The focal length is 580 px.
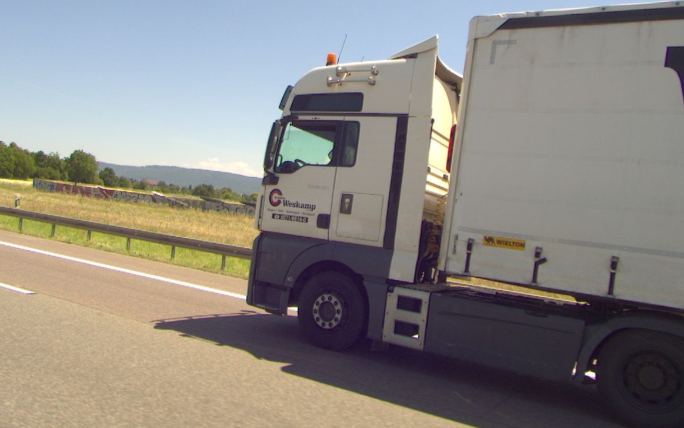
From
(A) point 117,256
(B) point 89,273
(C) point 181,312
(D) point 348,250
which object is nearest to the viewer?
(D) point 348,250

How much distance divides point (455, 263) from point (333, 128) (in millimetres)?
2274

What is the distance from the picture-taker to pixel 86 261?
45.5 ft

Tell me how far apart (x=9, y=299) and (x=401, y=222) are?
5400mm

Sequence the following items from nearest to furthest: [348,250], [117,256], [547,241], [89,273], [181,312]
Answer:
[547,241] → [348,250] → [181,312] → [89,273] → [117,256]

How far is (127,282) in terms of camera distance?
11281 mm

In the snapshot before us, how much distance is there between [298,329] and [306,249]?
63.1 inches

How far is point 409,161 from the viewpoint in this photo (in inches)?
279

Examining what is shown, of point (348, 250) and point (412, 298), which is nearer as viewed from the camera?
point (412, 298)

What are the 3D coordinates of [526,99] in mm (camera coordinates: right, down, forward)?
(2019, -1206, 6486)

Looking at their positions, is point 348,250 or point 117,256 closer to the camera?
point 348,250

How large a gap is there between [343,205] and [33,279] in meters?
6.04

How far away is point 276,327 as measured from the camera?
858 centimetres

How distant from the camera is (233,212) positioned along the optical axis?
74.6 m

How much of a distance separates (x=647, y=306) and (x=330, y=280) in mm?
3513

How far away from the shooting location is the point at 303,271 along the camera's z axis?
7.63 metres

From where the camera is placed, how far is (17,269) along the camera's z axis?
10778 mm

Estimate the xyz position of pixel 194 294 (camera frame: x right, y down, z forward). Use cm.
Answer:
(-286, 149, 1112)

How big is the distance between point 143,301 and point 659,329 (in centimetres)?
728

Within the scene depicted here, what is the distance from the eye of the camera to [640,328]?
21.1ft

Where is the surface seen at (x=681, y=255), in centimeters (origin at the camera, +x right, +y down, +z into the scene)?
(317, 37, 559)

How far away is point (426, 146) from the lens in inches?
275

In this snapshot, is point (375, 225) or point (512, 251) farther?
point (375, 225)
